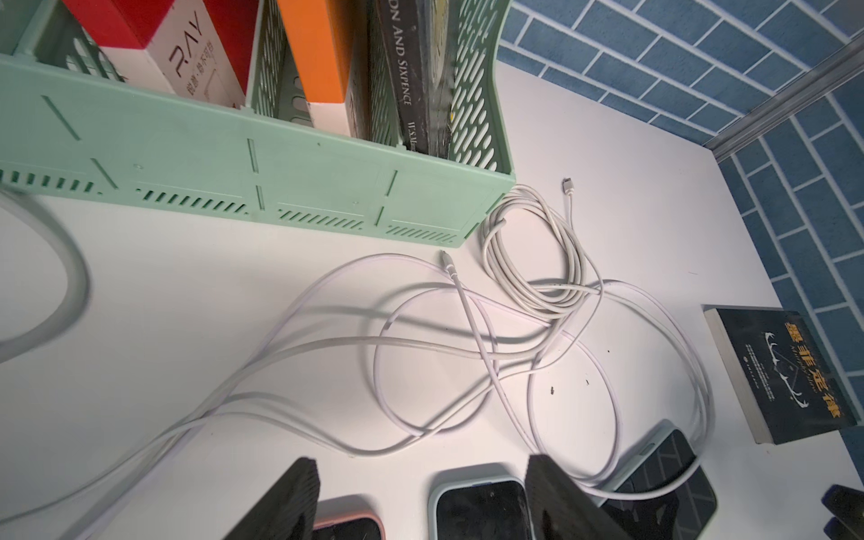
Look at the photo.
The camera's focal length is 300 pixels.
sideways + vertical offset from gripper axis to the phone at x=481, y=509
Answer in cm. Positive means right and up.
(4.0, -12.7)

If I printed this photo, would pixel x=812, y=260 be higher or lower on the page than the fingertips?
higher

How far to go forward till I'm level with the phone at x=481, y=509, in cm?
5.5

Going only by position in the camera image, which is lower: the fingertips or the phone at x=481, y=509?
the phone at x=481, y=509

